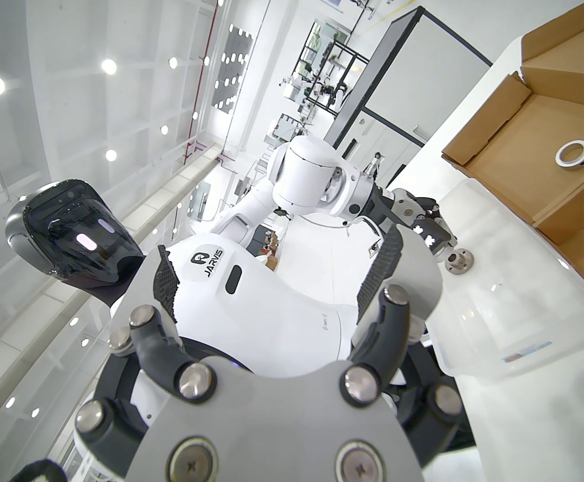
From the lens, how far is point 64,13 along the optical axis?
2.392 metres

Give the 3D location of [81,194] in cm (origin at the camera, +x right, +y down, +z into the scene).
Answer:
(-38.5, -7.7, 41.2)

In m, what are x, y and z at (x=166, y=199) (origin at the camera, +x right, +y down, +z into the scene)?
(-2.605, -0.784, 4.982)

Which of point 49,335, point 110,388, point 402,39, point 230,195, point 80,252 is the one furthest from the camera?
point 230,195

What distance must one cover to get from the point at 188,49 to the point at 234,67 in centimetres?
106.3

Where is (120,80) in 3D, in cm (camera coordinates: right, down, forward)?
(-270.9, -260.9, 353.8)

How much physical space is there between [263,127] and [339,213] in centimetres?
584.3

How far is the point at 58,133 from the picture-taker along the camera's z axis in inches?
118.74

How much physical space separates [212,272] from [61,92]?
170.14 inches

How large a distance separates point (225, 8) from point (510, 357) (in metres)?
6.557

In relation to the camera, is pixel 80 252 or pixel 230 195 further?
pixel 230 195

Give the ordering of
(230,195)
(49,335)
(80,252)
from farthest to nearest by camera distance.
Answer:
(230,195)
(49,335)
(80,252)

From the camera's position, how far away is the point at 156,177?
513.5cm

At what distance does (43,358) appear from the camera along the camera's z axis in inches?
128.67

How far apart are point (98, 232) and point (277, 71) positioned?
5.619m

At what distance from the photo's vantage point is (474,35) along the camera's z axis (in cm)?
196.7

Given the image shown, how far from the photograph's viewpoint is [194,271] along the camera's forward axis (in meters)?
0.406

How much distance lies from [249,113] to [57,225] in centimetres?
585.0

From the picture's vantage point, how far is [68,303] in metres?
3.405

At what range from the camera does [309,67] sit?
4228mm

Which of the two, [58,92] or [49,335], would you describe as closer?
[58,92]

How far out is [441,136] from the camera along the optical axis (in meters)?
0.664

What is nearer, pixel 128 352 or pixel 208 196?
pixel 128 352
